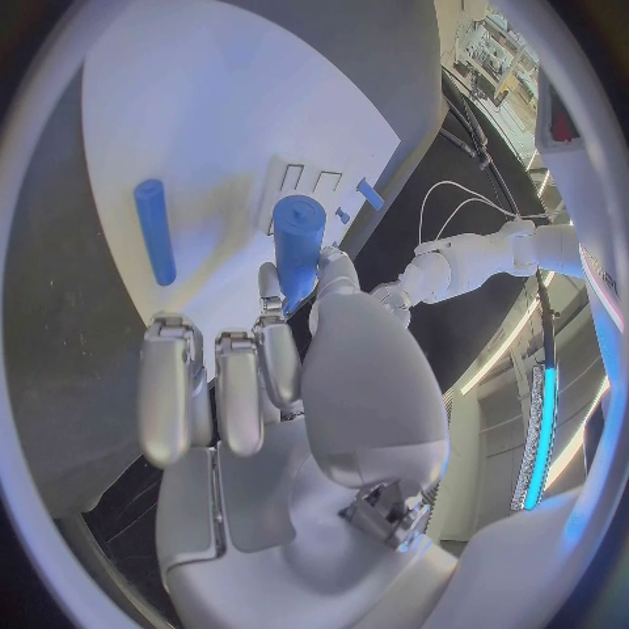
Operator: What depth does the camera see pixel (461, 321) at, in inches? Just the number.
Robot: 31.6
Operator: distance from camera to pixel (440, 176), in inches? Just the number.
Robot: 19.2
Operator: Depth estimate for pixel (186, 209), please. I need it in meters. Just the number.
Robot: 0.083
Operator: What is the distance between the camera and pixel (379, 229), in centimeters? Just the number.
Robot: 74.4
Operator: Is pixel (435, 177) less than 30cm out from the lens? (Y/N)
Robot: N
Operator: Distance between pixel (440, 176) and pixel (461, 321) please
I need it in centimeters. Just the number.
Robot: 68.0
